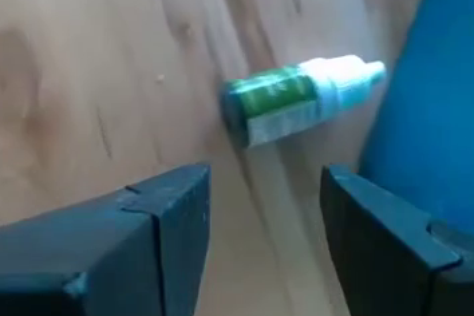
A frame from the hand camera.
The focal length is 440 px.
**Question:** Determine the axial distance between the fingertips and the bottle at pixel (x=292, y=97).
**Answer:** 0.5 inches

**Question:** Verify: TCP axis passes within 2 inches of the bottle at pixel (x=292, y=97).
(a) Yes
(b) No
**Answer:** a

